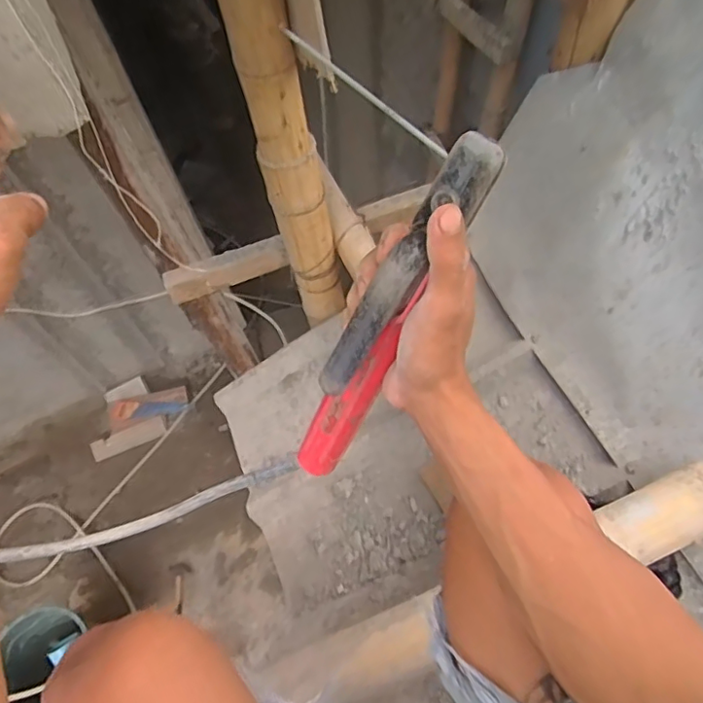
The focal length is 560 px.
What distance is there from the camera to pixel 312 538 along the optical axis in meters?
1.113

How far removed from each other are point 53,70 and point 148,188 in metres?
0.815

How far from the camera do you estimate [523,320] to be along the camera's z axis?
0.979m

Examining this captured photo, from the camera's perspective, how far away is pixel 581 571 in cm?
32.3

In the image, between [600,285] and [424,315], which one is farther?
[600,285]

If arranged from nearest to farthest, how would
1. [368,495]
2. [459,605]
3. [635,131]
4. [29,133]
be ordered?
[29,133], [459,605], [635,131], [368,495]

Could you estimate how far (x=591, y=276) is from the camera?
87.3 cm

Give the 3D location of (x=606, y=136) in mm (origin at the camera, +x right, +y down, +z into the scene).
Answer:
(393, -332, 834)

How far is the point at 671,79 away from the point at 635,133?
0.264ft

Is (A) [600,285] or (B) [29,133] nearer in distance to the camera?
(B) [29,133]

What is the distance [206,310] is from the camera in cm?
152.1

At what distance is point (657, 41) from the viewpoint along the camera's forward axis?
2.523 feet

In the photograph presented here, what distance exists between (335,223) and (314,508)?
1.849ft

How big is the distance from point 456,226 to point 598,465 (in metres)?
0.744

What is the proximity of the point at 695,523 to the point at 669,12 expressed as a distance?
2.297ft

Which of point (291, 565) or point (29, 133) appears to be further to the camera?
point (291, 565)

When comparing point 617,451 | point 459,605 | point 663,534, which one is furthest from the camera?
point 617,451

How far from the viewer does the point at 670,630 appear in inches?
12.45

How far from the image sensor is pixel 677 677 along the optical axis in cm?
30.7

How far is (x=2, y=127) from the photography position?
324mm

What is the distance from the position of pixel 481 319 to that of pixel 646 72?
1.526 feet

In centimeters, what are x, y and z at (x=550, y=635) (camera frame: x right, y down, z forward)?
(11.7, 16.5, 33.2)

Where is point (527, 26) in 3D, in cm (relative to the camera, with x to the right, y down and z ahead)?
(43.4, -80.1, 132.5)
